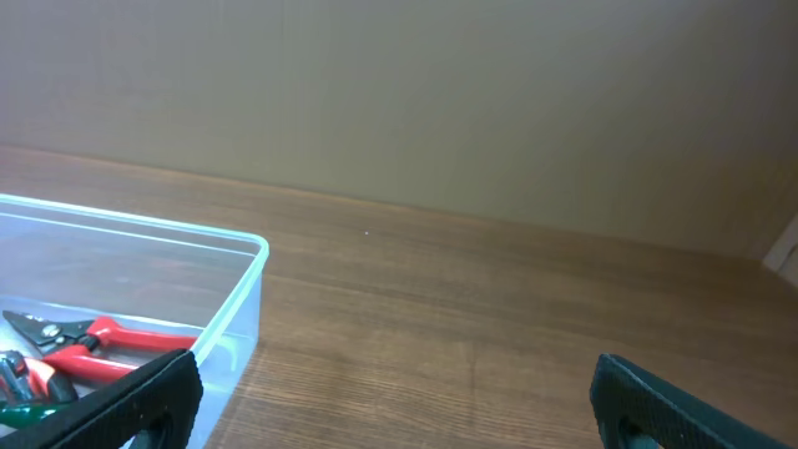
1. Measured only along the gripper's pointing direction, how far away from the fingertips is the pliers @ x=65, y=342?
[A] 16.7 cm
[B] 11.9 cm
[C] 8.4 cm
A
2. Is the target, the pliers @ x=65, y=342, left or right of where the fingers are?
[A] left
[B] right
A
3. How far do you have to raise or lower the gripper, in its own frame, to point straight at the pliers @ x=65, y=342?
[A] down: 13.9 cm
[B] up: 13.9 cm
A
